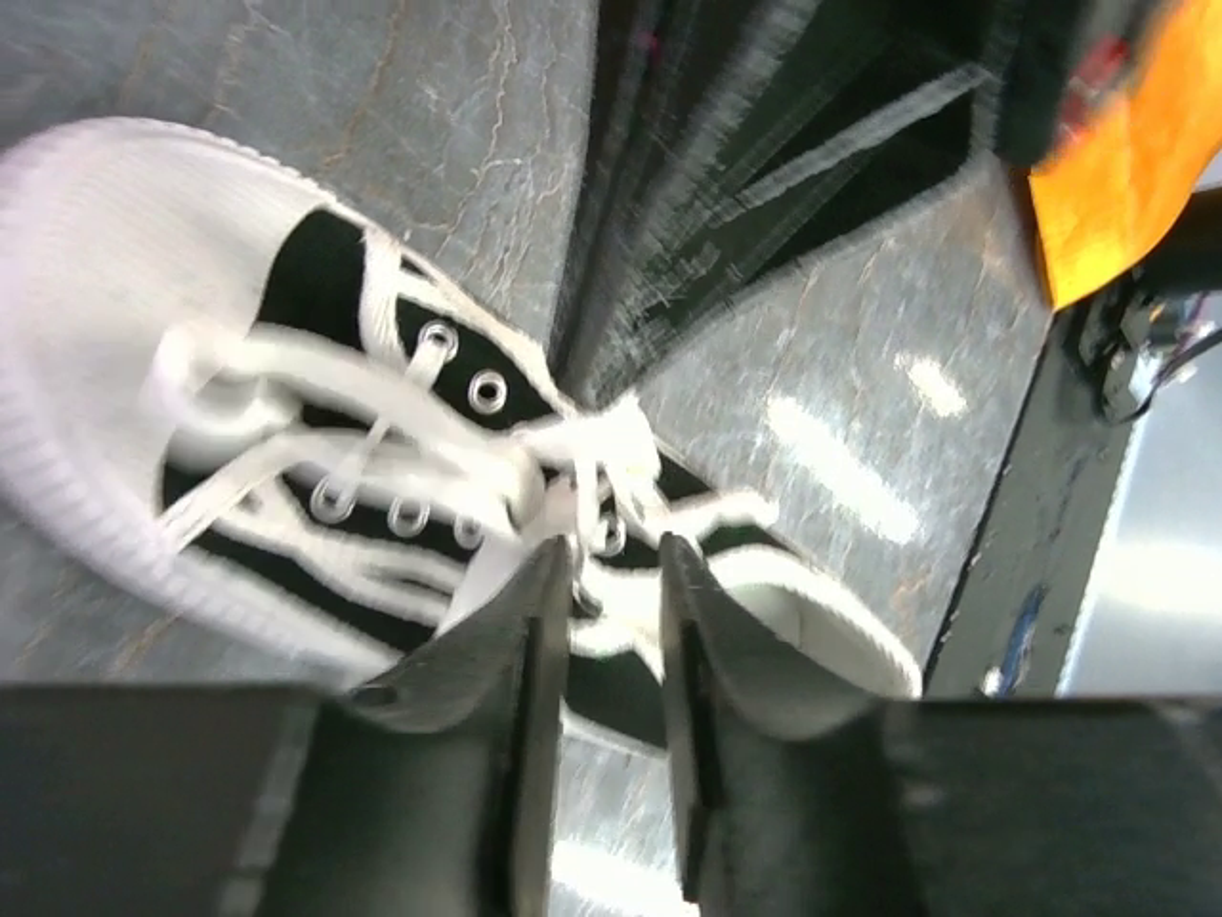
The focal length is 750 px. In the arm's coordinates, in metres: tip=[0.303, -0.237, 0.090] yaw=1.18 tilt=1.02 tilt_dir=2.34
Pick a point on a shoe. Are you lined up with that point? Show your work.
Shoe: at (264, 419)
Going straight down, the gripper lands at: (460, 530)
Offset right in the picture ≈ -0.059 m
Offset up in the picture ≈ 0.027 m
Picture right, in the arm's axes = (cos(yaw), sin(yaw)) = (cos(1.18), sin(1.18)) = (0.381, 0.925)
Picture up, in the arm's axes = (-sin(yaw), cos(yaw)) = (-0.925, 0.381)
Move = offset right · picture right + offset up · picture up = -0.059 · (0.381, 0.925) + 0.027 · (-0.925, 0.381) = (-0.047, -0.044) m
Goal = tip + move = (0.303, -0.237) + (-0.047, -0.044) = (0.256, -0.281) m
Length of the move = √((-0.047)² + (-0.044)²) = 0.064 m
Lined up (within 0.02 m)? 0.064 ≥ 0.02, so no
